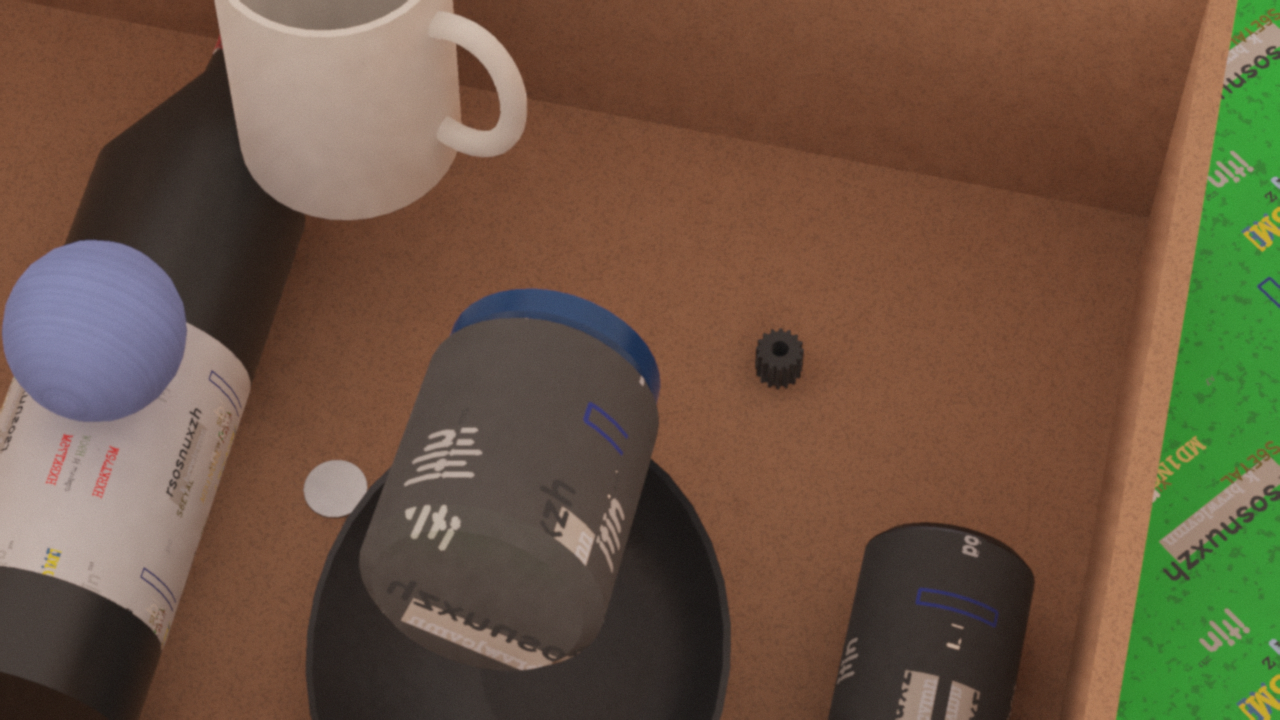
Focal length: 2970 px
Along the camera's viewing axis, the bottle @ 159,464 is 1.113 meters out.
The jar @ 516,482 sits 0.973 meters from the camera.
The depth at the coin @ 334,489 is 1.189 meters.
The depth at the mug @ 358,99 is 1.093 meters.
Between the jar @ 516,482 and the mug @ 358,99, the distance is 0.193 meters.
Relative to the spot at pixel 491,428, the spot at pixel 233,254 is further back by 0.169 meters.
The spot at pixel 922,286 lies at roughly 1.234 meters from the camera.
